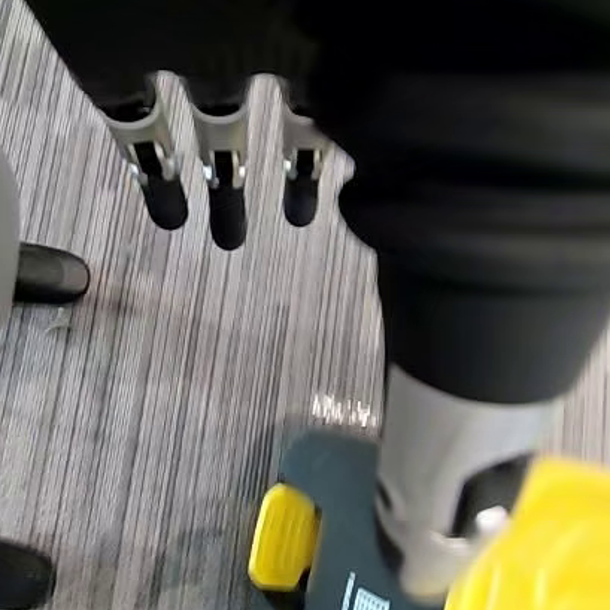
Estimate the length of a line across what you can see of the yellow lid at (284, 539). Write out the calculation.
Actual span: about 11.1 cm
Endpoints: (274, 590), (294, 490)
Span in the image = sqrt((294 - 274)^2 + (590 - 490)^2) = 102 px
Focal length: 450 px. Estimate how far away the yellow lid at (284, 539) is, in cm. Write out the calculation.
Distance = focal length * actual span / span in the image = 450 * 11.1 / 102 = 49.0 cm
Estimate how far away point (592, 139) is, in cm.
5.3
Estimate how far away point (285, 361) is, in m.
0.626
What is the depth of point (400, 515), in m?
0.118
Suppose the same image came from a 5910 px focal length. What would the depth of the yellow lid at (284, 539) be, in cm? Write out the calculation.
Distance = focal length * actual span / span in the image = 5910 * 11.1 / 102 = 643.1 cm
